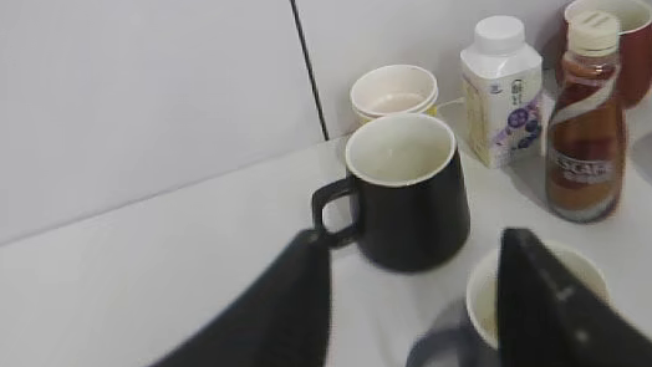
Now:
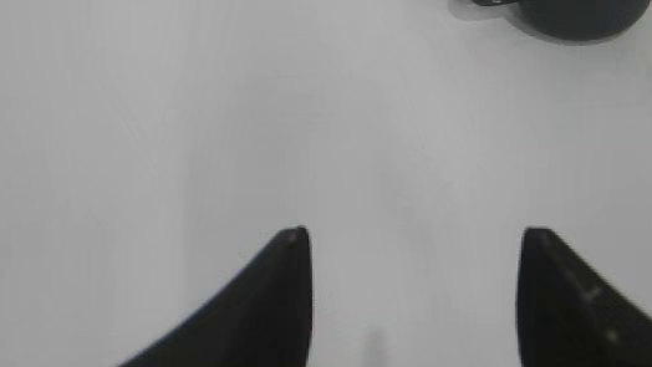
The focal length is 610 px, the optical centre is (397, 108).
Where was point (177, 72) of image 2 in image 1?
out of view
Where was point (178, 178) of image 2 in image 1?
out of view
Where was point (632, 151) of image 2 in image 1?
out of view
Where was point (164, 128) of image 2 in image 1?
out of view
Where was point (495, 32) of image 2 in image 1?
out of view
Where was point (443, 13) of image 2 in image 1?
out of view
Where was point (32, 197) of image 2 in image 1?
out of view
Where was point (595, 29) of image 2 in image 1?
out of view
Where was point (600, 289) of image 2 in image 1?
on the gripper
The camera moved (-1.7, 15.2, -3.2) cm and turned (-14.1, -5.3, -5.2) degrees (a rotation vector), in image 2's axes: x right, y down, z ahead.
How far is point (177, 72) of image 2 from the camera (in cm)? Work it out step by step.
In image 1: out of view, so can't triangulate
Depth by eye ≈ 42.4 cm
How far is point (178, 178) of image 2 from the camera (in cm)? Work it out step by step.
In image 1: out of view, so can't triangulate
Depth by eye ≈ 36.2 cm
